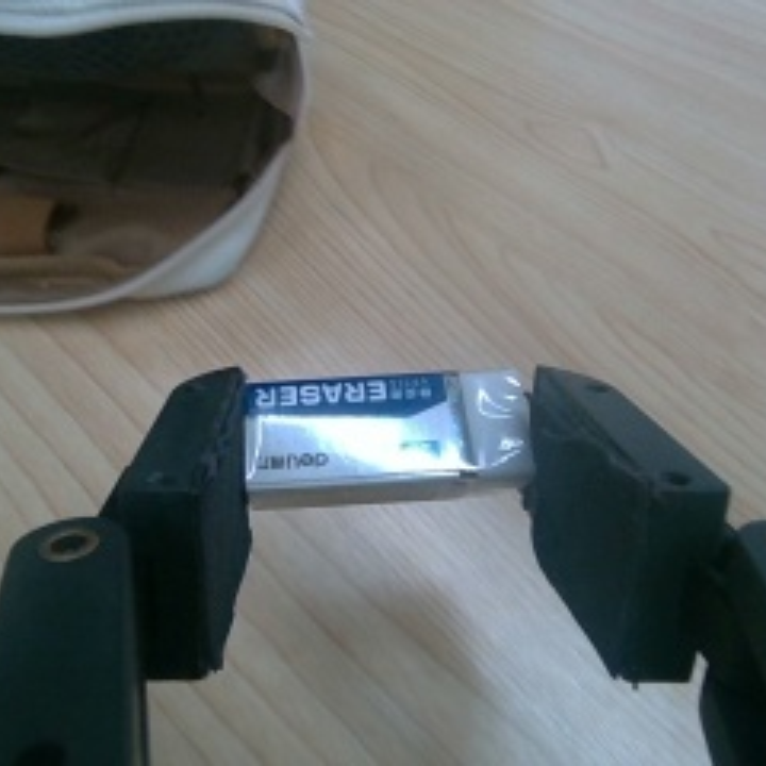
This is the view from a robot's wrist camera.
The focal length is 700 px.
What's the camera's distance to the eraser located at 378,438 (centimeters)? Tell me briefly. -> The depth of the eraser located at 378,438 is 9.0 centimeters.
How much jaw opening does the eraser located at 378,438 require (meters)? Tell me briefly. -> From the image, the width of the eraser located at 378,438 is estimated at 0.017 meters.
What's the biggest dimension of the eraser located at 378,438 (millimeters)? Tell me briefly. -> End to end, the eraser located at 378,438 spans about 37 millimeters.
